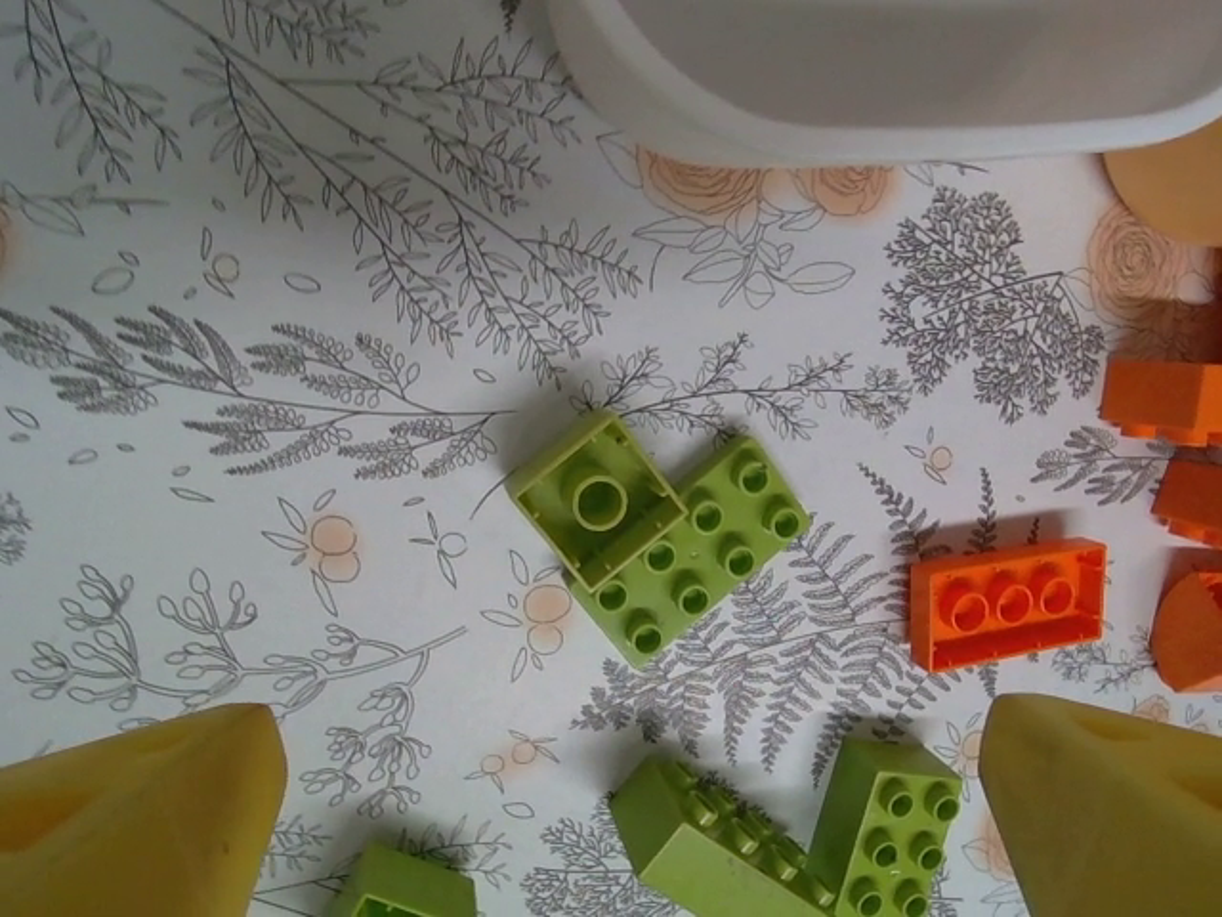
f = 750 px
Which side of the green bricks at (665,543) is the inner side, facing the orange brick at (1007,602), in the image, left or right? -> right
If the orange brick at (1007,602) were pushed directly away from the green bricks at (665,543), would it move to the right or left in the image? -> right
